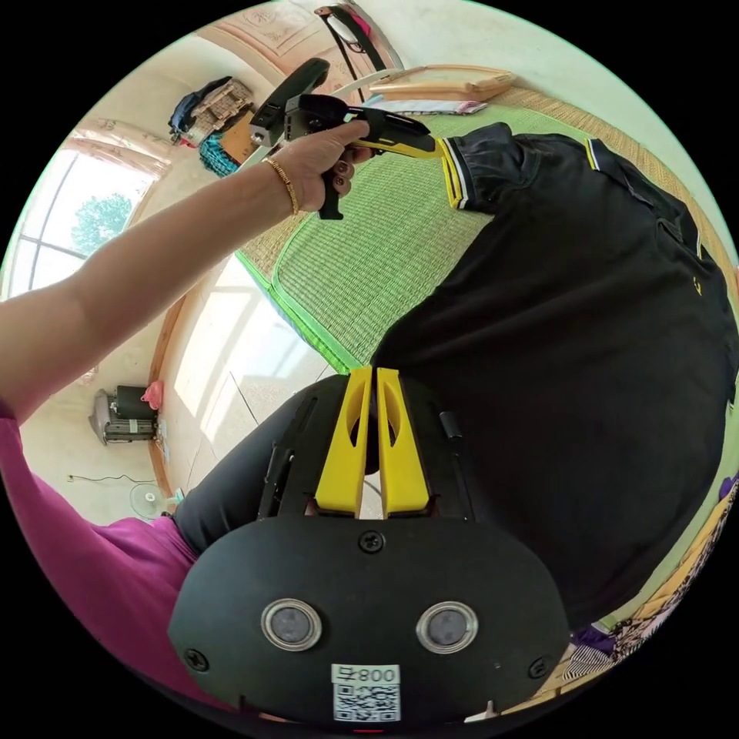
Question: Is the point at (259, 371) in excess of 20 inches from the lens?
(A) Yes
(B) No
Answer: (A)

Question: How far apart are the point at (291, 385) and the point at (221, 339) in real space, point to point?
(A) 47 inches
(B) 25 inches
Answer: (B)

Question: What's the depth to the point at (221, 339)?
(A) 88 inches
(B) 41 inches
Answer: (B)

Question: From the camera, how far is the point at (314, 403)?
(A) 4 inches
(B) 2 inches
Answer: (A)

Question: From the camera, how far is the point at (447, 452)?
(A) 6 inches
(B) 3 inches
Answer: (B)

